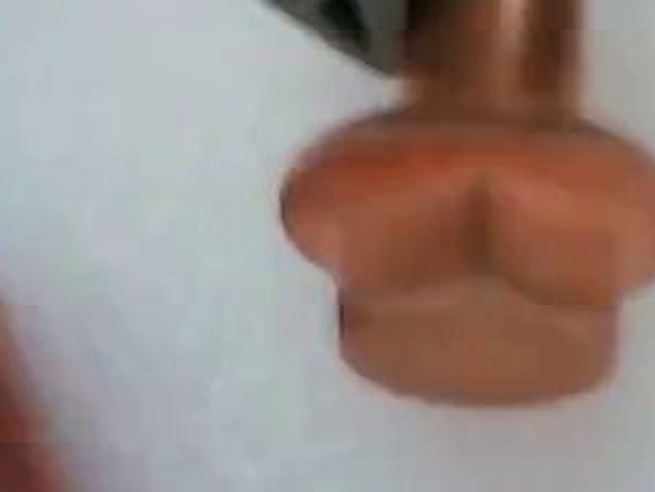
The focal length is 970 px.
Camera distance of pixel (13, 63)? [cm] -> 12.1 cm
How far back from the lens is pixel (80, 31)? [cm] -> 12.0 cm
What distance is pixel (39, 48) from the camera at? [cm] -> 12.1 cm
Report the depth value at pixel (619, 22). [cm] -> 12.0 cm
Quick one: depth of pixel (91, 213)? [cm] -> 13.1 cm
